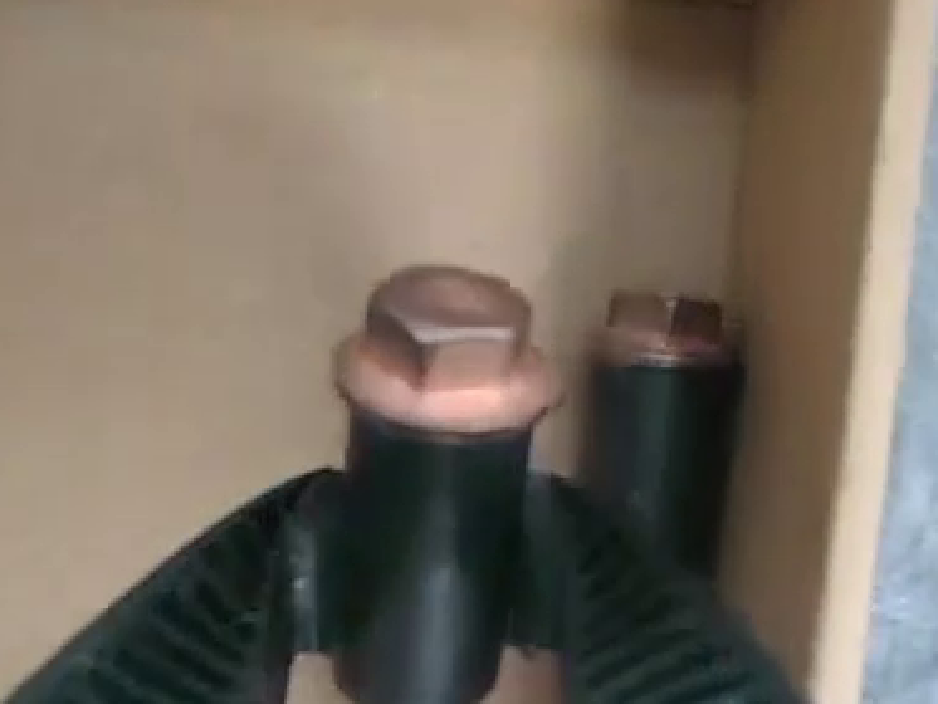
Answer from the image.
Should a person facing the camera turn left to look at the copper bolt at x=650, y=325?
yes
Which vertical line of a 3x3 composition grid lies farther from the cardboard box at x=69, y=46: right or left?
right
